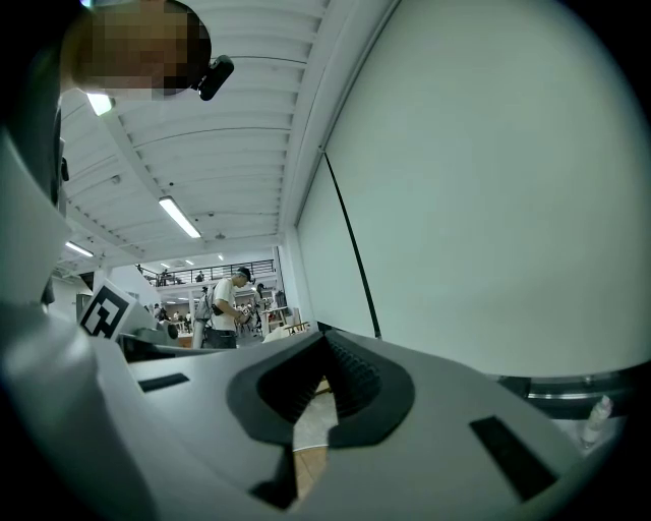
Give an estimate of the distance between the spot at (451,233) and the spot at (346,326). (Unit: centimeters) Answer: It comes to 129.1 cm.
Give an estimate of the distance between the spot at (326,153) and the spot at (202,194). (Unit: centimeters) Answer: It comes to 195.6 cm.
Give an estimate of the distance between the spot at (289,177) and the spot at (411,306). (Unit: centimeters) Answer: It comes to 210.5 cm.
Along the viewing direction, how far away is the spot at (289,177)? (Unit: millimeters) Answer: 1990 mm from the camera.
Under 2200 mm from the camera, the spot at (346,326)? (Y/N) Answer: Y
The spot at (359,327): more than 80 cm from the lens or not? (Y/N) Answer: Y
